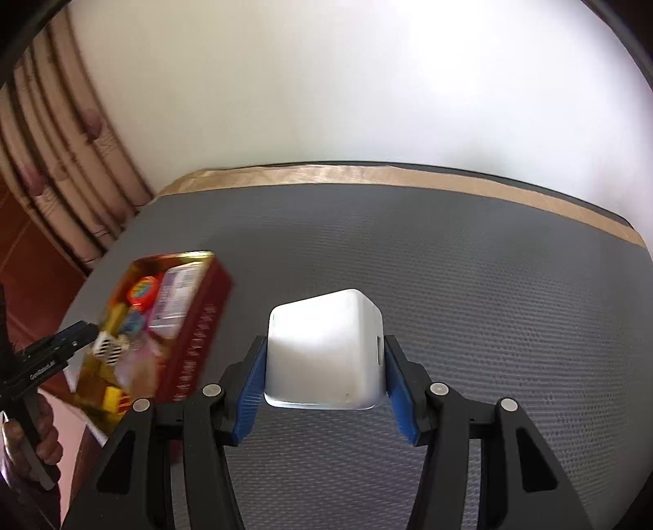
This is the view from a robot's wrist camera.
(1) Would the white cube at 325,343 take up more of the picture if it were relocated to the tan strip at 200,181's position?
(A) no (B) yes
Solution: (A)
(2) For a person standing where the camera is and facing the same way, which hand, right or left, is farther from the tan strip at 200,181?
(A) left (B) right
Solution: (B)
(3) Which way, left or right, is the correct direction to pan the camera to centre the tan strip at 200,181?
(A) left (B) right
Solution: (A)
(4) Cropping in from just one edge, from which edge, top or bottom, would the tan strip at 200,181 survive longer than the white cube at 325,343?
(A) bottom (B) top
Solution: (A)
